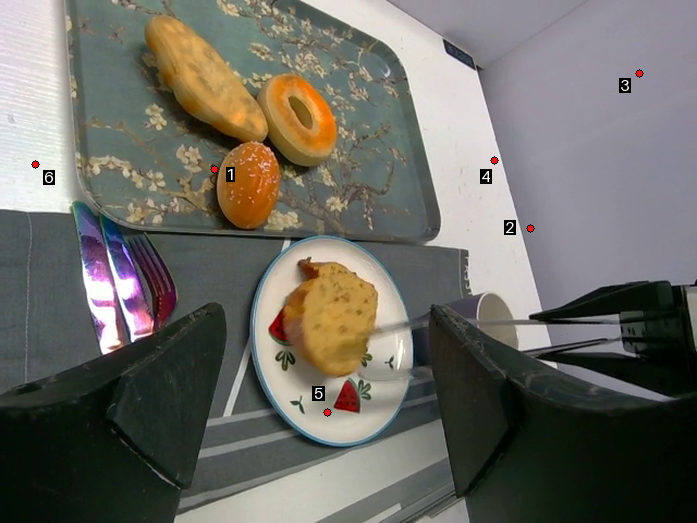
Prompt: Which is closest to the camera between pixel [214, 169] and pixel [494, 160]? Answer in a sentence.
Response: The closer one is pixel [214, 169].

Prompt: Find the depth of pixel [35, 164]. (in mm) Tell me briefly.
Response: 305 mm.

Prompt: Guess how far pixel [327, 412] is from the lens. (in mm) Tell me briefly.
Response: 401 mm from the camera.

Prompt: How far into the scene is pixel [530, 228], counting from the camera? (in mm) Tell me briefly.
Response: About 858 mm.

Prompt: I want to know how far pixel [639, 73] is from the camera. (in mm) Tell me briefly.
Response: Looks like 726 mm.

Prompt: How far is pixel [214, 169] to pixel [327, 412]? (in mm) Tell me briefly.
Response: 250 mm or so.

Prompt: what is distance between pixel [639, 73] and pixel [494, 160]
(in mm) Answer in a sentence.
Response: It's about 271 mm.

